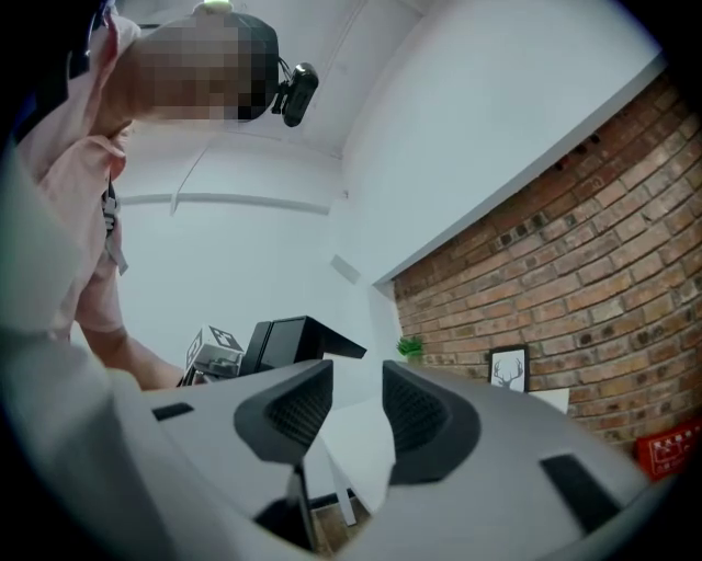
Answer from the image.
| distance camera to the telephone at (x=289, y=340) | 14 centimetres |
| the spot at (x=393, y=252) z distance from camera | 86 centimetres |
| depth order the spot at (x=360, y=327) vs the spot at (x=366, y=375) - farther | the spot at (x=360, y=327) |
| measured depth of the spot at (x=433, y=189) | 60 centimetres |
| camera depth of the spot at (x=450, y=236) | 64 centimetres |
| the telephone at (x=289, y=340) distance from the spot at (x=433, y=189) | 75 centimetres |
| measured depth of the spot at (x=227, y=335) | 23 centimetres |
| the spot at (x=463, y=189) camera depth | 49 centimetres |
